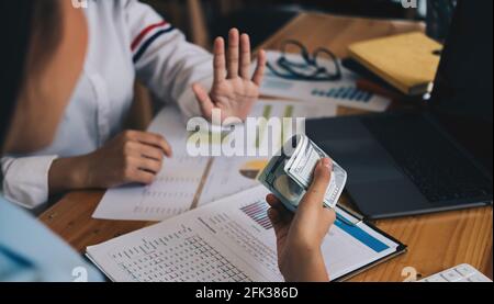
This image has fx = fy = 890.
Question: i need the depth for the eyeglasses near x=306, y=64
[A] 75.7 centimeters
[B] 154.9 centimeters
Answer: [B]

